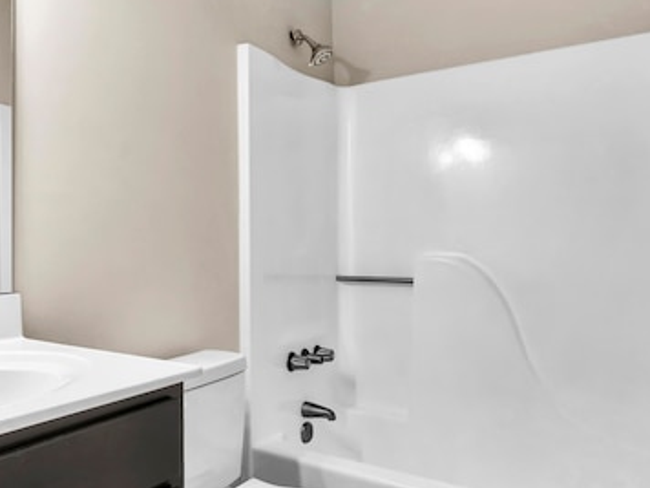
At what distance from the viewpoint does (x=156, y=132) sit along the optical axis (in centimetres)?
161

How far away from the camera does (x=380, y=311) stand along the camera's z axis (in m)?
2.49

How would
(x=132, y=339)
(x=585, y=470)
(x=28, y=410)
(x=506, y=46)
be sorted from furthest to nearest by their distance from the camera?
(x=506, y=46) > (x=585, y=470) > (x=132, y=339) > (x=28, y=410)

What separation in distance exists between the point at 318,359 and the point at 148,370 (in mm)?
1302

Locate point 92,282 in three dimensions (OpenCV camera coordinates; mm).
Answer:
(-602, 100, 1407)

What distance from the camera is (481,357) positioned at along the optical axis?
2.18 meters

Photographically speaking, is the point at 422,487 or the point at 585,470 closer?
the point at 422,487

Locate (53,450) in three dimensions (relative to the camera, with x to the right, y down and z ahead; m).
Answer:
(-0.37, 0.28, 0.74)

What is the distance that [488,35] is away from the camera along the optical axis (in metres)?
2.46

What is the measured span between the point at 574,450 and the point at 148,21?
1952 millimetres

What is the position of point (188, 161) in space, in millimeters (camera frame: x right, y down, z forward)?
(-426, -256, 1736)

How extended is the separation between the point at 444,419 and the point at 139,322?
121 cm

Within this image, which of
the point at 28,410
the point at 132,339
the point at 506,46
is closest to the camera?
the point at 28,410

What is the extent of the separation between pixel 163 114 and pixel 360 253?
1168mm

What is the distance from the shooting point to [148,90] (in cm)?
159

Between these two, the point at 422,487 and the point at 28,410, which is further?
the point at 422,487

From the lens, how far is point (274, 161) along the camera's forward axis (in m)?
2.09

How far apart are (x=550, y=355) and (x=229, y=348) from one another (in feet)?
3.71

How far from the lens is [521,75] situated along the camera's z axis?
225 cm

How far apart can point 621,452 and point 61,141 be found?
2000mm

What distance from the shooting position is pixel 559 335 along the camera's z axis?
2165 millimetres

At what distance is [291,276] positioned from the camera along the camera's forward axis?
220 centimetres

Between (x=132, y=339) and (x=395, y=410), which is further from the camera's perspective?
(x=395, y=410)
